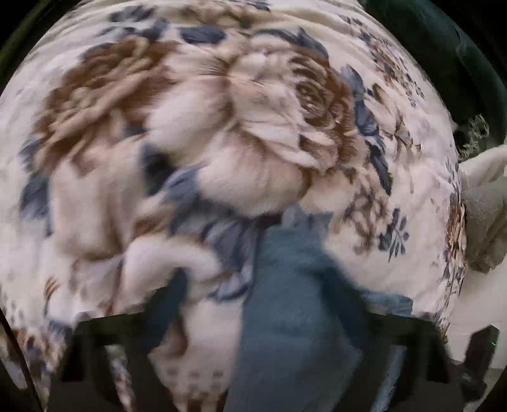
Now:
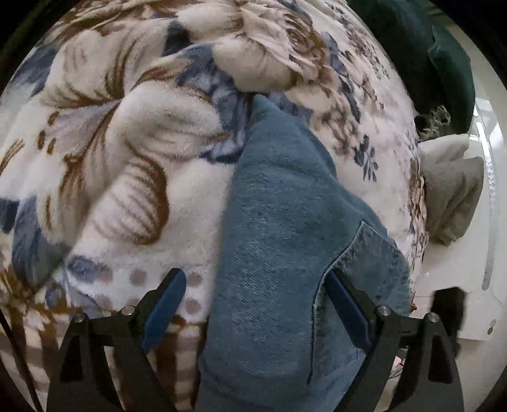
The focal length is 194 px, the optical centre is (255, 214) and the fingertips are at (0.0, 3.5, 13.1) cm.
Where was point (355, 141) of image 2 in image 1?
[381, 226]
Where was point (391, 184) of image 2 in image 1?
[424, 242]
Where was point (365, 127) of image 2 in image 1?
[396, 195]
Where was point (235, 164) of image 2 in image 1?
[242, 300]
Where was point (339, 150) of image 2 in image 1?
[360, 248]
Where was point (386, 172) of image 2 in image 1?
[420, 233]
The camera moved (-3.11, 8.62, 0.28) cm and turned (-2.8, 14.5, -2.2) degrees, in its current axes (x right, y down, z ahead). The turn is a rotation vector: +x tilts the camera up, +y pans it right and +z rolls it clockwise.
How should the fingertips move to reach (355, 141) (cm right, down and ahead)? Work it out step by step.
Match in image 1: (381, 226)
Lens distortion: too large to triangulate
Depth ≈ 18.8 cm
Right of the camera ≈ 11.3 cm
Down from the camera ≈ -8.3 cm
From the fingertips = (right, down, depth) - fingertips = (11.3, -8.3, 18.8) - (0.0, 3.5, 13.1) = (11.3, -11.8, 5.7) cm
Between the fingers? no
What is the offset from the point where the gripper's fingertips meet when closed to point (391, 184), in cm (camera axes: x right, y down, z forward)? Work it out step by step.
Match in image 1: (424, 242)
Lens distortion: too large to triangulate
Depth ≈ 24.7 cm
Right of the camera ≈ 21.3 cm
Down from the camera ≈ -4.7 cm
From the fingertips = (right, down, depth) - fingertips = (21.3, -4.7, 24.7) - (0.0, 3.5, 13.1) = (21.3, -8.2, 11.6) cm
Between the fingers? no
